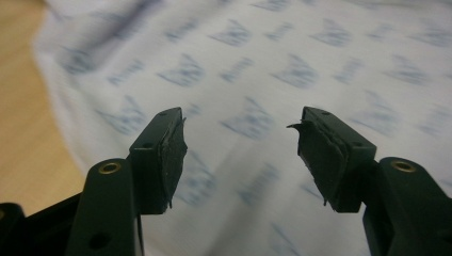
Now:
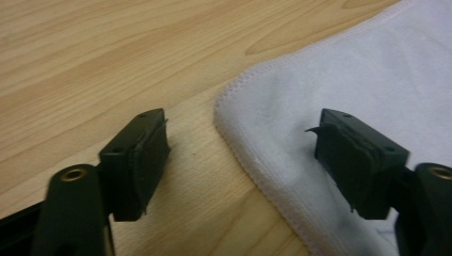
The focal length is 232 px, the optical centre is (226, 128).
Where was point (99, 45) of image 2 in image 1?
out of view
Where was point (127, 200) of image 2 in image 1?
on the gripper
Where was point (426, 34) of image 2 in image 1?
out of view
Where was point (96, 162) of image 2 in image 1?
on the gripper
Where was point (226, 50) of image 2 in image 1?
[46, 20]
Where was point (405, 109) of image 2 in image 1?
[164, 23]
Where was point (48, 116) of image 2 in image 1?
out of view
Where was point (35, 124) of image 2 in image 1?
out of view
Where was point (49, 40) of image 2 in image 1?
out of view
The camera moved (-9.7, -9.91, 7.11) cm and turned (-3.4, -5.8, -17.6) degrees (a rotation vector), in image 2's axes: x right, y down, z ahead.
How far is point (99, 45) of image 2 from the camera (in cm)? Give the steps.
Match in image 1: out of view, so can't triangulate
Estimated depth ~ 12.8 cm
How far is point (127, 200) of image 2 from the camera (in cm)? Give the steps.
Match in image 1: it moves with the camera, so can't triangulate
Estimated depth ~ 6.6 cm
